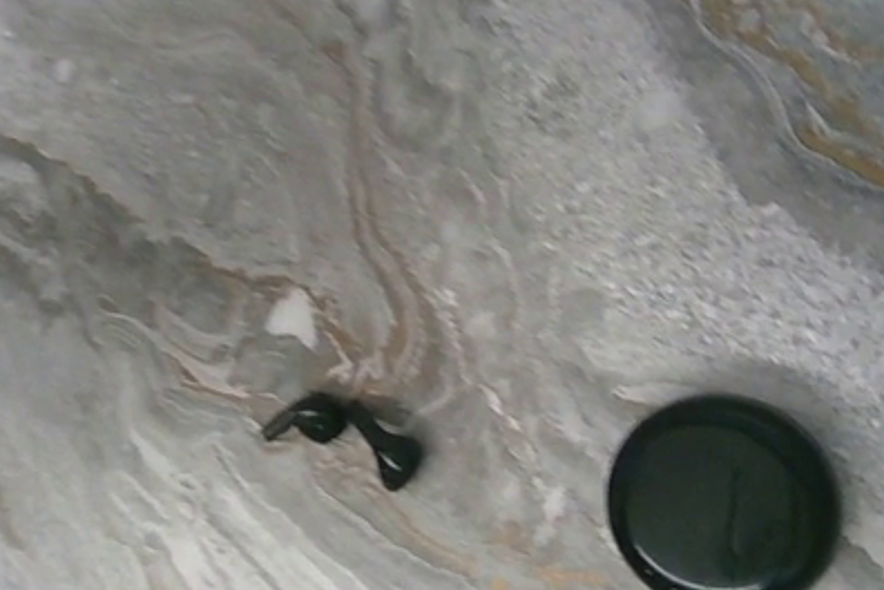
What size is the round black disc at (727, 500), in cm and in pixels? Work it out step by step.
Physical size ≈ 4.7 cm
Edge pixels: (646, 582), (799, 429)
Size in the image = √((799 - 646)² + (582 - 429)²) = 216 px
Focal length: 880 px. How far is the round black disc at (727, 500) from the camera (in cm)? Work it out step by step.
Distance = focal length × physical size / size in the image = 880 × 4.7 / 216 = 19.1 cm
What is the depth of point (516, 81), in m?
0.25
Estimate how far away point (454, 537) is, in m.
0.24
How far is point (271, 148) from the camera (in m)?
0.30
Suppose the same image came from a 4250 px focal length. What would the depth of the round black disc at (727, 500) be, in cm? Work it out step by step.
Distance = focal length × physical size / size in the image = 4250 × 4.7 / 216 = 92.5 cm
